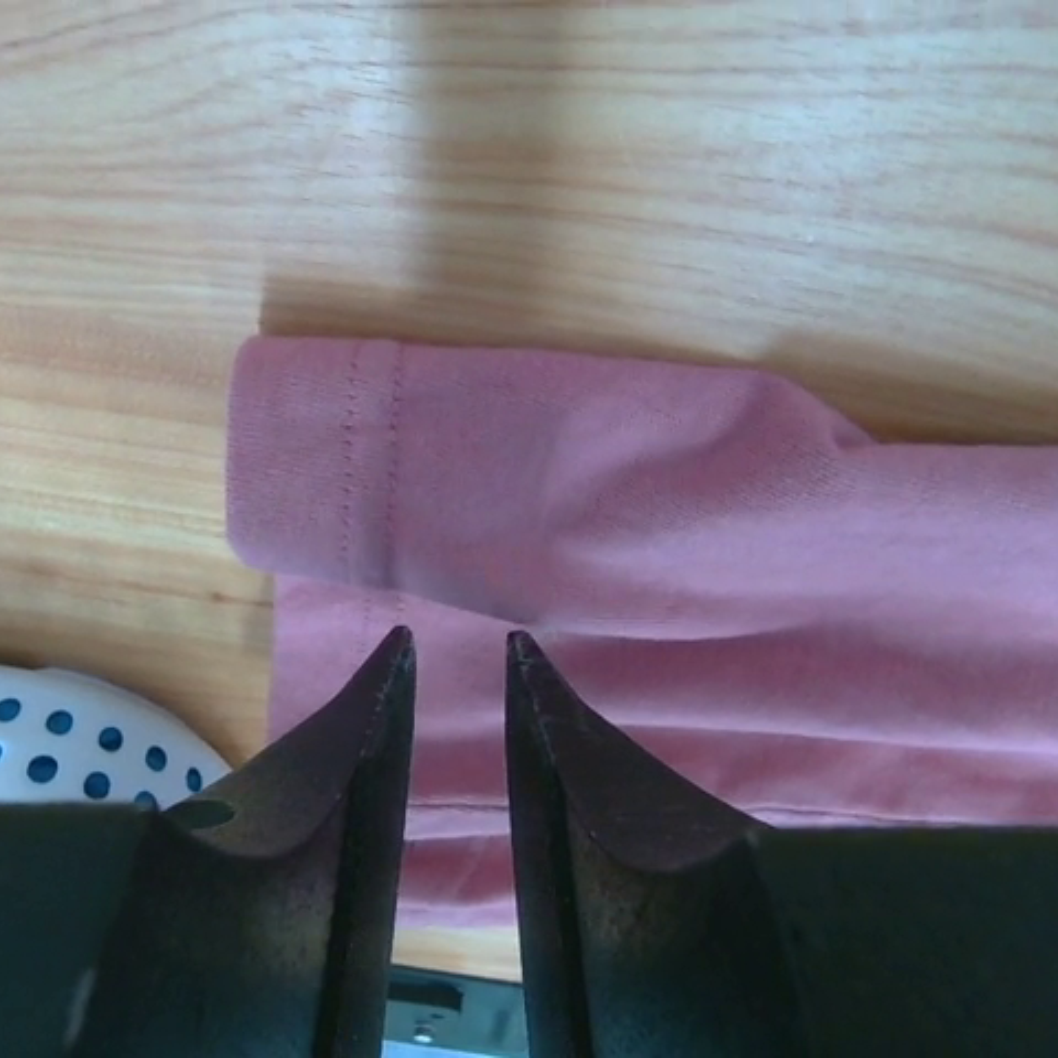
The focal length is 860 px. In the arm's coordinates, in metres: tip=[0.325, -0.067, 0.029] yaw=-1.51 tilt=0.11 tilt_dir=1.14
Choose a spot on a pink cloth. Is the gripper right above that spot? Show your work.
Pink cloth: at (854, 629)
Going straight down, the gripper lands at: (465, 600)
Error right in the image ≈ 0.067 m
Error up in the image ≈ 0.004 m
Image right, in the arm's axes = (cos(yaw), sin(yaw)) = (cos(-1.51), sin(-1.51)) = (0.061, -0.998)
Image up, in the arm's axes = (-sin(yaw), cos(yaw)) = (0.998, 0.061)
Move = error right × image right + error up × image up = 0.067 × (0.061, -0.998) + 0.004 × (0.998, 0.061) = (0.008, -0.067) m
Goal = tip + move = (0.325, -0.067) + (0.008, -0.067) = (0.333, -0.134) m
Distance to move = √(0.008² + (-0.067)²) = 0.067 m
Lined up (within 0.02 m)? 0.067 ≥ 0.02, so no
